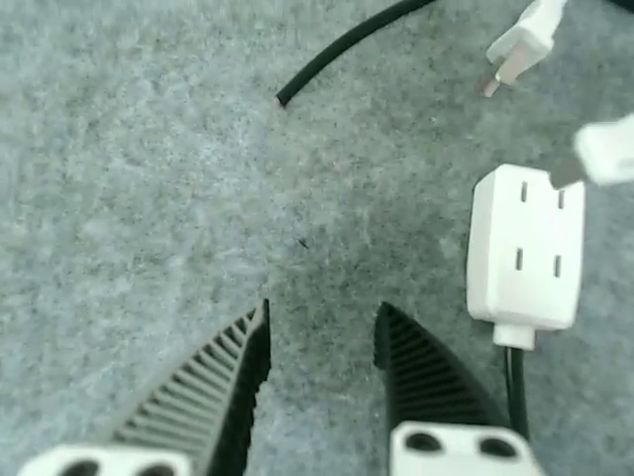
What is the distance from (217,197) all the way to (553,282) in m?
0.099

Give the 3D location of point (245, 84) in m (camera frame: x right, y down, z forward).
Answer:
(-0.019, -0.047, 0.142)

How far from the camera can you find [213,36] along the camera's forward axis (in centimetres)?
14.3

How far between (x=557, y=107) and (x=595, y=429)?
3.97 inches

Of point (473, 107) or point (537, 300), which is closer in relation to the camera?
point (537, 300)

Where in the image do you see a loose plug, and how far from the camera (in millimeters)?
[520, 45], 132 millimeters

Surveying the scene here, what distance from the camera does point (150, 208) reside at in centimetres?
13.7

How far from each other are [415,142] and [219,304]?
7.9 cm

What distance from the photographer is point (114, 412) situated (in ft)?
0.428

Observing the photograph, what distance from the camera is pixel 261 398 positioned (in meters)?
0.133

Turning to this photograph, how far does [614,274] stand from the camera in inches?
5.59

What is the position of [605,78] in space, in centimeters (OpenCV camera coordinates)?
(9.7, -5.0, 14.7)

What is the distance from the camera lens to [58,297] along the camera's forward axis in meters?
0.134

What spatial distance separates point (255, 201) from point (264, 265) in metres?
0.020

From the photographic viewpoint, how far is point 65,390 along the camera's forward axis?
0.131m

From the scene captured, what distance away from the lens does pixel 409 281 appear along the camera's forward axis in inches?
5.46
